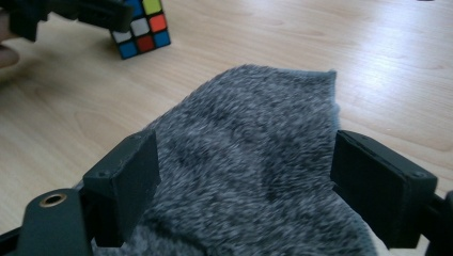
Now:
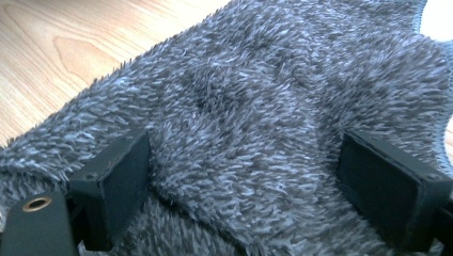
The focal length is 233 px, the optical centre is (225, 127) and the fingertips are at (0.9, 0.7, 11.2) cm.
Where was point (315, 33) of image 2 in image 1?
[261, 103]
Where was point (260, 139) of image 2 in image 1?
[217, 182]
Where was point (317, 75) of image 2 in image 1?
[263, 133]
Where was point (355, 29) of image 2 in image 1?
[290, 97]
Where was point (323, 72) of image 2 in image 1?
[266, 130]
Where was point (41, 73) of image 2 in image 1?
[67, 140]
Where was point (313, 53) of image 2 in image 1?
[259, 118]
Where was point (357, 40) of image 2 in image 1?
[291, 105]
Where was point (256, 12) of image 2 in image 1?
[218, 94]
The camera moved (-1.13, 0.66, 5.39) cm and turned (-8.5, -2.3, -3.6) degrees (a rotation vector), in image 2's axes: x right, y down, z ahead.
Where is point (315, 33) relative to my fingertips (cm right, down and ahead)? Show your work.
Same point in image 1: (261, 103)
Lens distortion: small
Without the rotation = (261, 103) rotated by (8.5, 2.3, 3.6) degrees = (274, 70)
Parallax in x = 274 - 315 = -41 px
Pixels from centre = 274 - 225 = 49 px
Depth = (focal length * move right - pixels from centre * move ahead) / parallax = (233 * (-1.13) - 49 * 5.39) / (-41) = (-263.29 - 264.11) / (-41) = -527.4 / (-41) = 12.9 cm
Right of the camera = (x - centre x) * depth / focal length = (315 - 225) * 12.9 / 233 = 5.0 cm
Down from the camera = (y - centre y) * depth / focal length = (33 - 127) * 12.9 / 233 = -5.2 cm
Offset = (right, down, depth) - fingertips = (5.0, -5.2, 12.9) - (0.9, 0.7, 11.2) = (4.1, -5.9, 1.7) cm
If I closed now, would that point be between the fingertips? no
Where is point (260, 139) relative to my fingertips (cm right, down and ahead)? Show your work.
Same point in image 1: (217, 182)
Lens distortion: small
Without the rotation = (217, 182) rotated by (8.5, 2.3, 3.6) degrees = (224, 146)
Parallax in x = 224 - 260 = -36 px
Pixels from centre = 224 - 225 = -1 px
Depth = (focal length * move right - pixels from centre * move ahead) / parallax = (233 * (-1.13) - (-1) * 5.39) / (-36) = (-263.29 - (-5.39)) / (-36) = -257.9 / (-36) = 7.2 cm
Right of the camera = (x - centre x) * depth / focal length = (260 - 225) * 7.2 / 233 = 1.1 cm
Down from the camera = (y - centre y) * depth / focal length = (139 - 127) * 7.2 / 233 = 0.4 cm
Offset = (right, down, depth) - fingertips = (1.1, 0.4, 7.2) - (0.9, 0.7, 11.2) = (0.2, -0.3, -4.0) cm
If I closed now, would that point be between the fingertips? maybe
